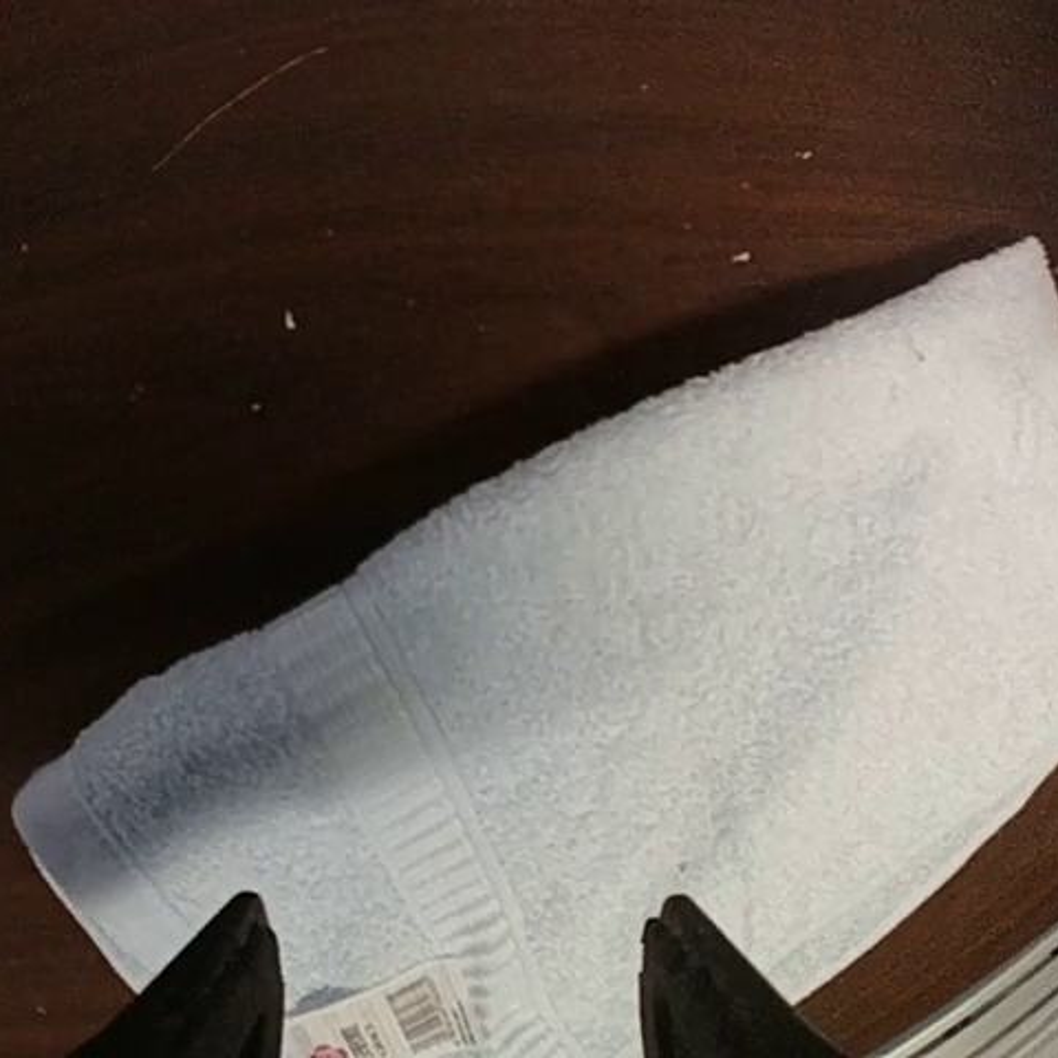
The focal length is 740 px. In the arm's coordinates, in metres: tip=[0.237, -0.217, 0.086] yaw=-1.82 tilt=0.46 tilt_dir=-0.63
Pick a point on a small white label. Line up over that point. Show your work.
Small white label: pixel (413, 1015)
Going straight down, the gripper lands at: (409, 795)
Gap right in the image ≈ 0.000 m
Gap up in the image ≈ -0.065 m
Image right, in the arm's axes = (cos(yaw), sin(yaw)) = (cos(-1.82), sin(-1.82)) = (-0.247, -0.969)
Image up, in the arm's axes = (-sin(yaw), cos(yaw)) = (0.969, -0.247)
Move = gap right * image right + gap up * image up = 0.000 * (-0.247, -0.969) + (-0.065) * (0.969, -0.247) = (-0.063, 0.016) m
New position = tip + move = (0.237, -0.217) + (-0.063, 0.016) = (0.174, -0.201) m
Length of the move = sqrt((-0.063)^2 + 0.016^2) = 0.065 m
Lined up before the move (within 0.02 m)? 0.065 >= 0.02, so no
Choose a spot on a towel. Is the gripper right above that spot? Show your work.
Towel: pixel (754, 649)
Going straight down, the gripper lands at: (409, 795)
Gap right in the image ≈ 0.083 m
Gap up in the image ≈ 0.029 m
Image right, in the arm's axes = (cos(yaw), sin(yaw)) = (cos(-1.82), sin(-1.82)) = (-0.247, -0.969)
Image up, in the arm's axes = (-sin(yaw), cos(yaw)) = (0.969, -0.247)
Move = gap right * image right + gap up * image up = 0.083 * (-0.247, -0.969) + 0.029 * (0.969, -0.247) = (0.008, -0.088) m
New position = tip + move = (0.237, -0.217) + (0.008, -0.088) = (0.245, -0.305) m
Length of the move = sqrt(0.008^2 + (-0.088)^2) = 0.088 m
Lined up (within 0.02 m)? 0.088 >= 0.02, so no
